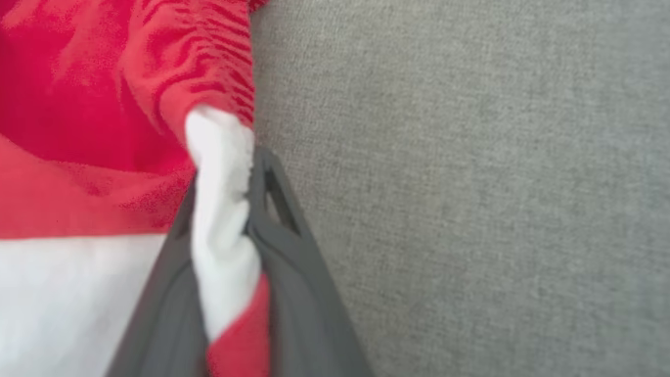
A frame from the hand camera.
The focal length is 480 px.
In the depth comparison of the spot at x=646, y=156 and the spot at x=90, y=95, the closer one is the spot at x=90, y=95.
In the depth comparison of the spot at x=635, y=174 and the spot at x=212, y=5, the closer one is the spot at x=212, y=5.
The distance between the lens and the spot at x=583, y=36 is 6.8 inches.
Looking through the camera, the spot at x=354, y=35 is about 6.7 inches away.
The straight-line distance between the spot at x=212, y=5 and the spot at x=354, y=35 is 2.5 inches.
The camera sees the spot at x=635, y=189 at a depth of 6.0 inches.
The spot at x=90, y=95 lies at a distance from the spot at x=635, y=174 of about 6.1 inches.
